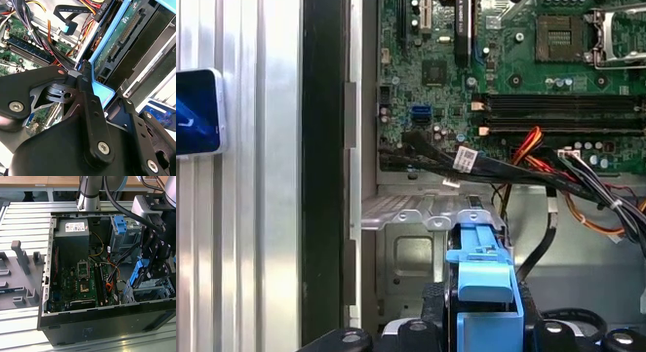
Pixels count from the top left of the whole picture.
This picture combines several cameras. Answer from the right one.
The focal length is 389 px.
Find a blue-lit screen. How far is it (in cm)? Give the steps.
Location: (182, 114)
Edges: (180, 71), (185, 155)
Apparent size = sqrt((185 - 180)^2 + (155 - 71)^2) = 84 px
Actual size ≈ 7.6 cm
Depth = focal length * actual size / apparent size = 389 * 7.6 / 84 = 35.2 cm
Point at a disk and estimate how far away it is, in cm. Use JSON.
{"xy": [484, 318], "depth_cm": 11.7}
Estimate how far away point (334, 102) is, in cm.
18.2
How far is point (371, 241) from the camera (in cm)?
33.3
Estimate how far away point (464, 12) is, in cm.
27.0
